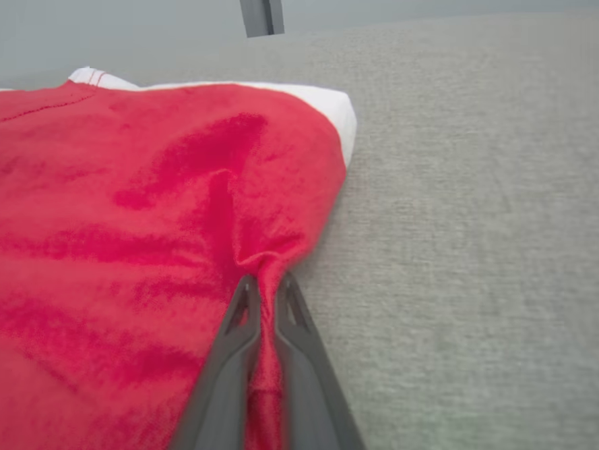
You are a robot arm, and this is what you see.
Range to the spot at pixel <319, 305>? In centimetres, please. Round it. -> Approximately 10 cm.
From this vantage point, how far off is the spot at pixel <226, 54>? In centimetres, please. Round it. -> Approximately 26 cm.
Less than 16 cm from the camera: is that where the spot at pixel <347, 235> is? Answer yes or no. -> Yes.
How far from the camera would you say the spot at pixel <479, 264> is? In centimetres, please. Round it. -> Approximately 11 cm.
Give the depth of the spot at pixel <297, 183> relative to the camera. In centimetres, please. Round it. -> Approximately 10 cm.
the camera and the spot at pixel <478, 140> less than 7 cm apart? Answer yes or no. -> No.
